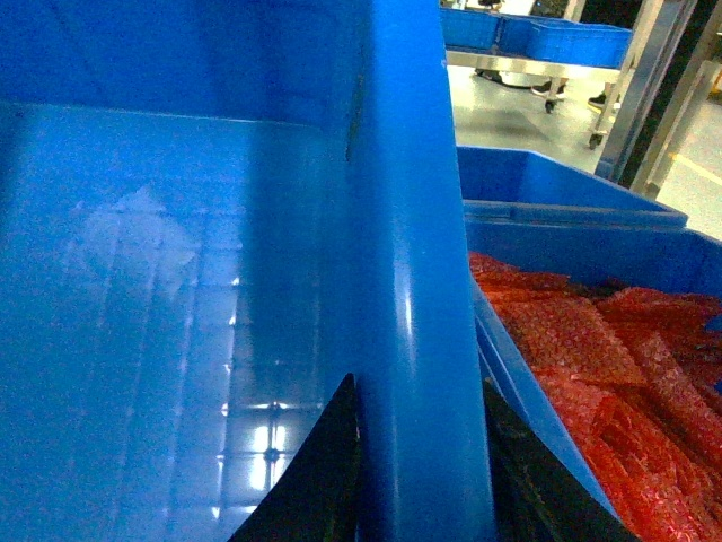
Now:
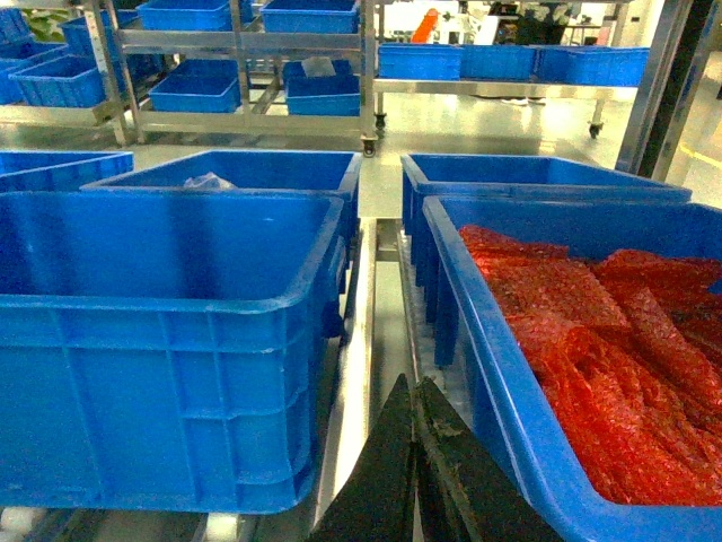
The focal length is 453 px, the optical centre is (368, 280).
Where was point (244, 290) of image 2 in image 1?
hidden
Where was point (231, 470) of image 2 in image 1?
out of view
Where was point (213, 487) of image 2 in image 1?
out of view
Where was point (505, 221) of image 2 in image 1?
[505, 245]
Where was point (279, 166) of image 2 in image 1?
hidden
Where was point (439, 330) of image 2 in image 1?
hidden
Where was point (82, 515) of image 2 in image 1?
out of view
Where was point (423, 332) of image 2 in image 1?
hidden
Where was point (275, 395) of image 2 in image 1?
hidden
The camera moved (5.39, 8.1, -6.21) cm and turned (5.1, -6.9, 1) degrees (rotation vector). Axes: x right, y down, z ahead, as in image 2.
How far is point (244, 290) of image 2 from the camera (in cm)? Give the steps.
In image 1: hidden, so can't triangulate
Estimated depth ≈ 61.0 cm
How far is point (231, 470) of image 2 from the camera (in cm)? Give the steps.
In image 1: out of view, so can't triangulate
Estimated depth ≈ 30.4 cm
